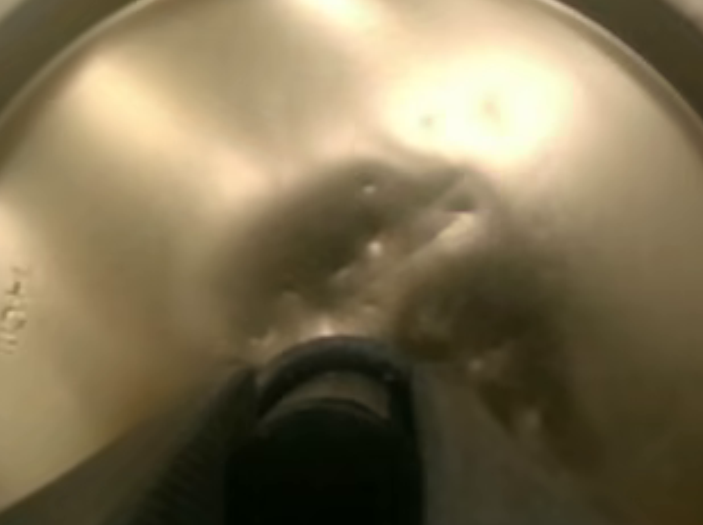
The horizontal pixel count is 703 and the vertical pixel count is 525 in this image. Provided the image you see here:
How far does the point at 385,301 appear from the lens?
137 millimetres

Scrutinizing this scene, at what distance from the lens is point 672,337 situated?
0.13 meters

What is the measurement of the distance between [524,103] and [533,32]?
11 millimetres

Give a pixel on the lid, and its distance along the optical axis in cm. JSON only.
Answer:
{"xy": [385, 73], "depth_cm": 13.2}

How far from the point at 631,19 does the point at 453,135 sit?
3.1 centimetres

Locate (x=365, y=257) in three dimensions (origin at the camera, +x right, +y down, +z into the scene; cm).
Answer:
(0.2, -0.1, 13.6)

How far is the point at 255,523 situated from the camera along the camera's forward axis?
11.3 centimetres

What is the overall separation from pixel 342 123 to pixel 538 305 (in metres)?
0.04

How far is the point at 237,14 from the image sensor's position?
0.433 ft

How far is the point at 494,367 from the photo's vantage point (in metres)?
0.14

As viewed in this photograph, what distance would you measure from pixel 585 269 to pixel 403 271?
0.03 m

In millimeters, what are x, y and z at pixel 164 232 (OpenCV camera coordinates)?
(-28, -5, 138)

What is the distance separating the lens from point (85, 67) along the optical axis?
13.6cm

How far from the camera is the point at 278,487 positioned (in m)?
0.11

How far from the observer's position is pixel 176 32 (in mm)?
133
